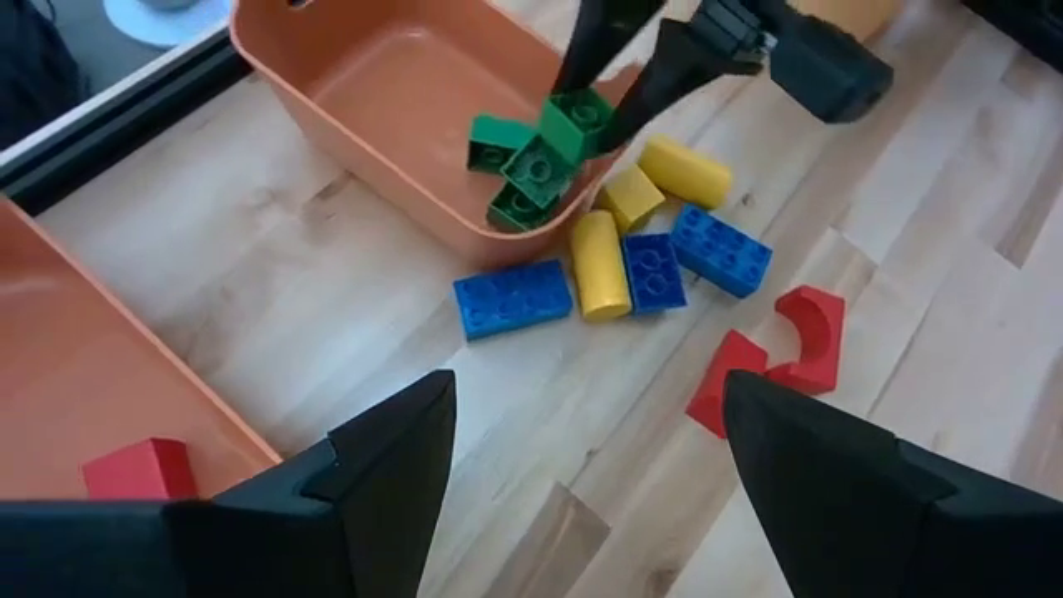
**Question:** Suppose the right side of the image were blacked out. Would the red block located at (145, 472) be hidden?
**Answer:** no

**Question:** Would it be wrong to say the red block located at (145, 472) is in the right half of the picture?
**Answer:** yes

